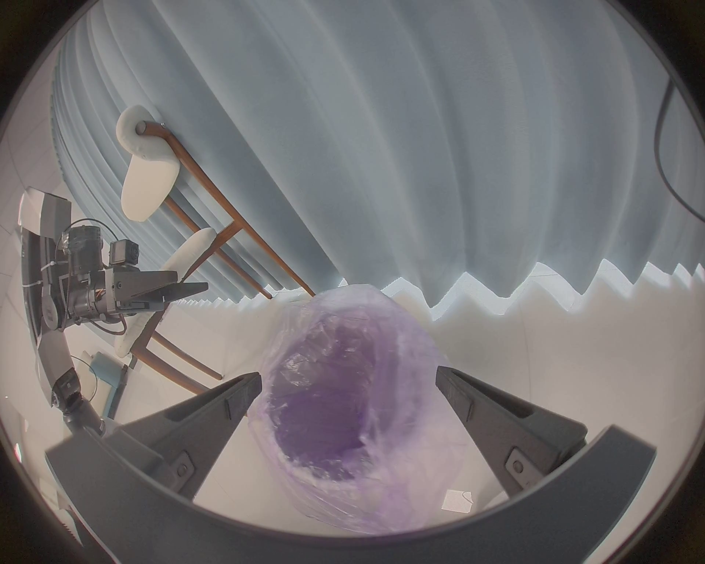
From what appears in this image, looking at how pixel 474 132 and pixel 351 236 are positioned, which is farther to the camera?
pixel 351 236

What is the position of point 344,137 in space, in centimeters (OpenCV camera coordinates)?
(-1.1, -26.5, 29.7)

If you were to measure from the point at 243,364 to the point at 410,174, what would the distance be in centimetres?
81.7

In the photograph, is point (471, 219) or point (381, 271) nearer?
point (471, 219)

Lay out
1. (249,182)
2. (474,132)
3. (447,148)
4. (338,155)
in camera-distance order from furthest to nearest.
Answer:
(249,182), (338,155), (447,148), (474,132)

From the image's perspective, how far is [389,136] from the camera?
0.202m

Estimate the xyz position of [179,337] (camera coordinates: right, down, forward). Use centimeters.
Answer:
(-129.7, 41.7, 109.8)

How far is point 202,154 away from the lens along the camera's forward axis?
30.4 centimetres

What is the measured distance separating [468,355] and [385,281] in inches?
11.57

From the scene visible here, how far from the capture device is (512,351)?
12.32 inches

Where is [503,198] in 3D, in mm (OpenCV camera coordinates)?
(242, -133, 235)

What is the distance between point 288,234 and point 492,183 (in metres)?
0.475

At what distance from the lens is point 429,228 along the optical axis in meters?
0.302

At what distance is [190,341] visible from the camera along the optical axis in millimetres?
983

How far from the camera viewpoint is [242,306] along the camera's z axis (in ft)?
3.057

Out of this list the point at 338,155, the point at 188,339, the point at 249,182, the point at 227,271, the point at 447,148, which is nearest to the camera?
the point at 447,148

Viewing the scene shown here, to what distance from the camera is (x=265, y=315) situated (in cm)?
79.6

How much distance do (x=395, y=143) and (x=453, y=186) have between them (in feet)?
0.448

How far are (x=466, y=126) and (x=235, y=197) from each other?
480 millimetres

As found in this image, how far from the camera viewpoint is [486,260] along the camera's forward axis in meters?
0.364

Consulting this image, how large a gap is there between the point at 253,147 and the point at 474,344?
0.589m

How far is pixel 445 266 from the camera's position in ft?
1.235

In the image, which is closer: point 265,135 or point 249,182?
point 265,135
